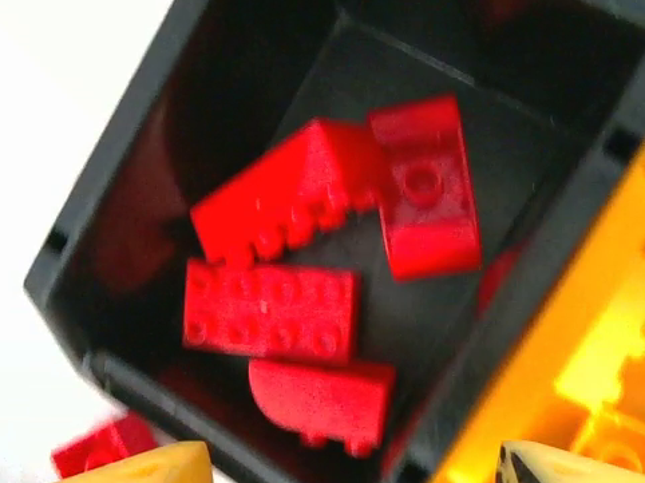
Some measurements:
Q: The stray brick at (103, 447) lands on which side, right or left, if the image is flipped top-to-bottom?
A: Left
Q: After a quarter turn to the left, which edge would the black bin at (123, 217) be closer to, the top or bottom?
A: Bottom
